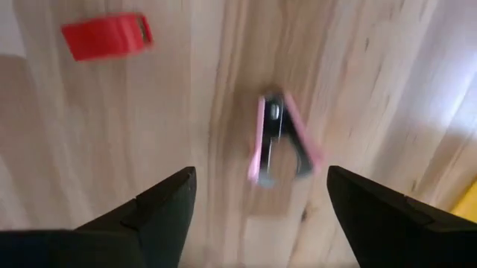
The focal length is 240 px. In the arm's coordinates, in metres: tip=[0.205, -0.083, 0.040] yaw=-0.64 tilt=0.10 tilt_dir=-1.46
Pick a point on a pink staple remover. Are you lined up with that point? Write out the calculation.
Pink staple remover: at (279, 120)
Going straight down, the gripper lands at: (253, 126)
Offset right in the image ≈ 0.016 m
Offset up in the image ≈ 0.007 m
Image right, in the arm's axes = (cos(yaw), sin(yaw)) = (cos(-0.64), sin(-0.64)) = (0.802, -0.597)
Image up, in the arm's axes = (-sin(yaw), cos(yaw)) = (0.597, 0.802)
Move = offset right × image right + offset up × image up = 0.016 × (0.802, -0.597) + 0.007 × (0.597, 0.802) = (0.017, -0.004) m
Goal = tip + move = (0.205, -0.083) + (0.017, -0.004) = (0.222, -0.087) m
Length of the move = √(0.017² + (-0.004)²) = 0.017 m
Lined up (within 0.02 m)? 0.017 < 0.02, so yes
